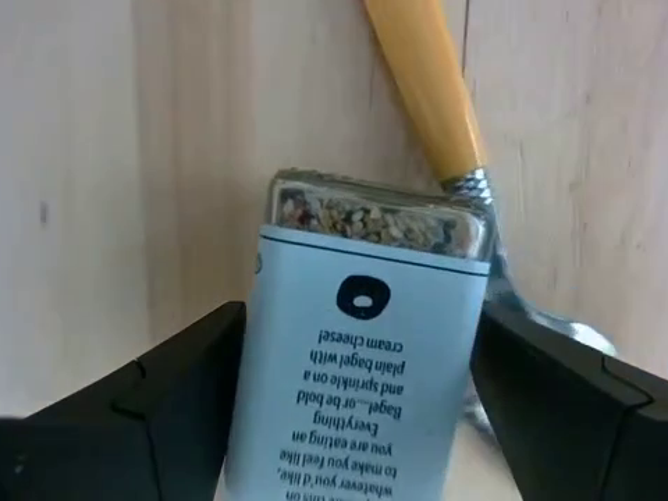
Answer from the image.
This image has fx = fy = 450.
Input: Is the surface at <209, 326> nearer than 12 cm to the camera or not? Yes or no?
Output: yes
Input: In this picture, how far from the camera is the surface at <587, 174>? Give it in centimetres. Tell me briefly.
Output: Around 11.9 cm.
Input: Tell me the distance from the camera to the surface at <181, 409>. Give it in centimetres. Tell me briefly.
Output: Around 6.8 cm.
